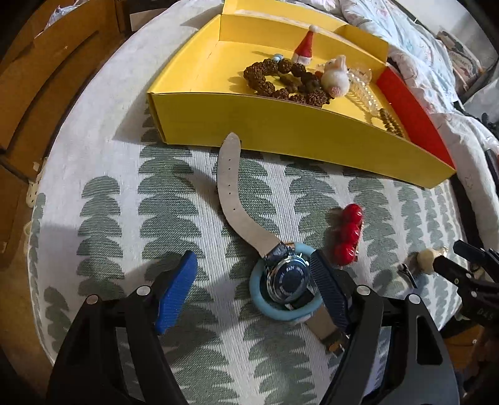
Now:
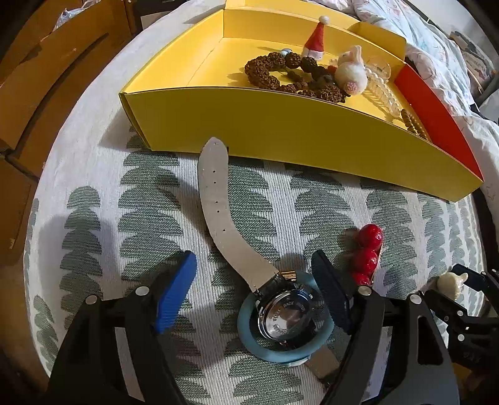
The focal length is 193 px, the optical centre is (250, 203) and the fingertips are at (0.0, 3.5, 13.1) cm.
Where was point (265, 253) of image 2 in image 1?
[268, 228]
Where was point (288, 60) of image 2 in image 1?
[281, 67]
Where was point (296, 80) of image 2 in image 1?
[288, 84]
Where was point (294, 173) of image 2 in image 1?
[288, 163]
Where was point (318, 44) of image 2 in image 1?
[307, 50]
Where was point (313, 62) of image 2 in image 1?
[302, 68]
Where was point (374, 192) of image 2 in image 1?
[354, 178]
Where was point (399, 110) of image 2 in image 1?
[377, 109]
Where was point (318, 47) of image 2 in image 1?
[307, 53]
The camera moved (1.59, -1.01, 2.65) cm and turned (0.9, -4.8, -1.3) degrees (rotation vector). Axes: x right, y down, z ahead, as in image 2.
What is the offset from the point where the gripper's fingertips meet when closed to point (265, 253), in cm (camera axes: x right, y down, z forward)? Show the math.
In image 1: (268, 228)
Lens distortion: small
With the camera's turn undone = (268, 228) rotated by (-0.9, 4.8, 1.3) degrees = (284, 232)
Parallax in y = 232 - 253 = -21 px
Pixels from centre = 232 - 203 = 29 px
Depth = (focal length * move down - pixels from centre * move ahead) / parallax = (193 * (-1.01) - 29 * 2.65) / (-21) = (-194.93 - 76.85) / (-21) = -271.78 / (-21) = 12.9 cm
Right of the camera = (x - centre x) * depth / focal length = (265 - 250) * 12.9 / 193 = 1.0 cm
Down from the camera = (y - centre y) * depth / focal length = (253 - 203) * 12.9 / 193 = 3.3 cm
Offset = (right, down, depth) - fingertips = (1.0, 3.3, 12.9) - (0.0, 3.5, 13.1) = (1.0, -0.2, -0.2) cm
If I closed now, would that point be between the fingertips? yes
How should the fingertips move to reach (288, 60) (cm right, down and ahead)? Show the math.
In image 1: (281, 67)
Lens distortion: too large to triangulate
Depth by eye ~ 15.9 cm
Right of the camera ~ 4.0 cm
Down from the camera ~ -14.9 cm
Offset = (right, down, depth) - fingertips = (4.0, -14.9, 15.9) - (0.0, 3.5, 13.1) = (4.0, -18.4, 2.8) cm
If I closed now, would that point be between the fingertips? no
